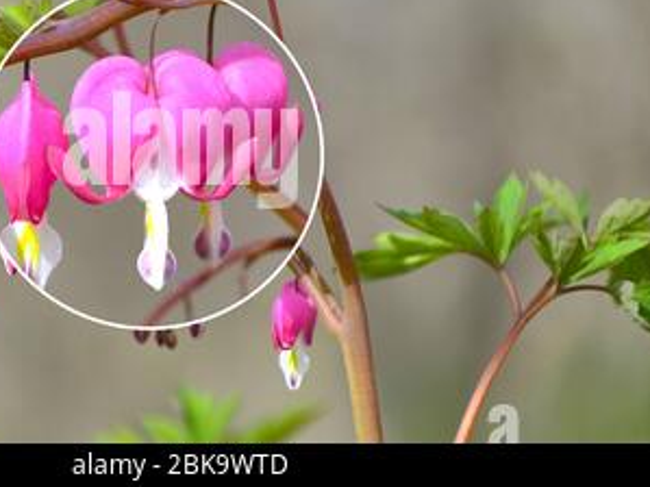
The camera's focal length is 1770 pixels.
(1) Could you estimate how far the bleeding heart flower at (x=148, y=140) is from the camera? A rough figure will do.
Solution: I'd say 9 in.
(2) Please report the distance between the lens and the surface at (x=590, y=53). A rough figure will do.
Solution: Approximately 11 in.
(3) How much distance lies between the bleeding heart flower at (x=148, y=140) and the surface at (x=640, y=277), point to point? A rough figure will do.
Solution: I get 3 in.
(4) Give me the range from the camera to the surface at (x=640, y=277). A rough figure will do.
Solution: The depth is 10 in.
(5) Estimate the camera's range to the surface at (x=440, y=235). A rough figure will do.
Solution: Depth: 10 in.
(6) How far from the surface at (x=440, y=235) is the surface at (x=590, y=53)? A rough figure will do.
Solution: Best guess: 2 in.
